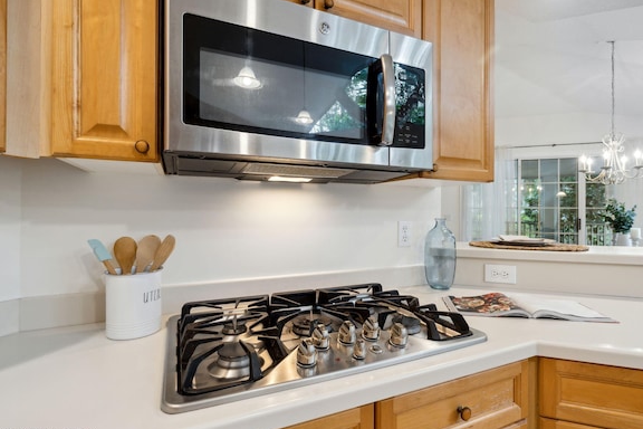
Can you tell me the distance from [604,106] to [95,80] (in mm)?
5856

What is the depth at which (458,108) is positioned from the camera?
49.4 inches

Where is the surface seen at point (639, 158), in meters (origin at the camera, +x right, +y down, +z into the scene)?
(3.53, -0.62, 3.86)

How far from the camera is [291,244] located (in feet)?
4.42

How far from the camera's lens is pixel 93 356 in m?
0.83

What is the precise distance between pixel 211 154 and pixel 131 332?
1.67 feet

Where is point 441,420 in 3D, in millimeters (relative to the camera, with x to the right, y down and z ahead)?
(274, 469, 797)

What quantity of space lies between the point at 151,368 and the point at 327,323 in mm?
452

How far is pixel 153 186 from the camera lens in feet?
3.78

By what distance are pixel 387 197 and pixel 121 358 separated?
112cm

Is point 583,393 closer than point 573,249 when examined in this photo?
Yes

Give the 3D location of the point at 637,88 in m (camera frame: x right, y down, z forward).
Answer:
(3.57, -1.41, 3.93)

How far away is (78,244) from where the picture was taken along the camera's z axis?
1063mm

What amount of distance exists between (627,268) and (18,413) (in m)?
1.90

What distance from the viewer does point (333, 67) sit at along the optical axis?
1.00 m

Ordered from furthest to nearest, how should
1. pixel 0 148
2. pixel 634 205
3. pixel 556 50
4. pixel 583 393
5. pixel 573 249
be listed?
pixel 634 205
pixel 556 50
pixel 573 249
pixel 583 393
pixel 0 148

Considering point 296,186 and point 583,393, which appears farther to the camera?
point 296,186

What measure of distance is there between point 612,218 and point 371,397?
5.25 metres

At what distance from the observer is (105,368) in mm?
761

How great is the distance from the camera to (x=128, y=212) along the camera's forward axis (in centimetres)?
112

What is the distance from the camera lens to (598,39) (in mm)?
2849

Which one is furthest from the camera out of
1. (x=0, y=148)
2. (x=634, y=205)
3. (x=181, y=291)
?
(x=634, y=205)

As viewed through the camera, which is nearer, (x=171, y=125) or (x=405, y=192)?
(x=171, y=125)
